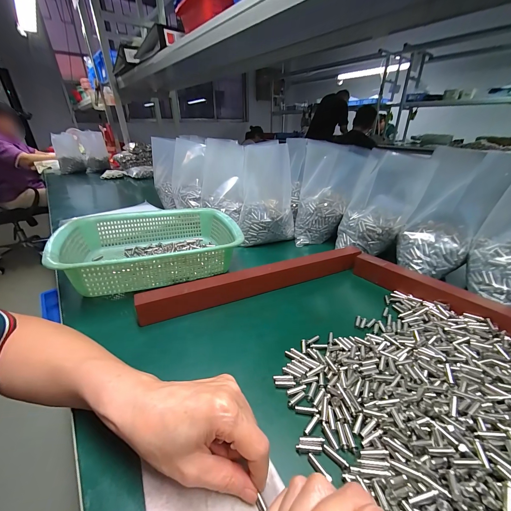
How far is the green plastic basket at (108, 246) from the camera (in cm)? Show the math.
Edges: (42, 259), (243, 242)
True size ≈ 38.5 cm
Size in the image = √((243 - 42)² + (259 - 242)²) = 202 px
Focal length ≈ 240 px
Depth = focal length × true size / size in the image = 240 × 38.5 / 202 = 45.7 cm
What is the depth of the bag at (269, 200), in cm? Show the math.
Edges: (261, 143), (267, 243)
True size ≈ 24.4 cm
Size in the image = √((267 - 261)² + (243 - 143)²) = 100 px
Depth = focal length × true size / size in the image = 240 × 24.4 / 100 = 58.6 cm
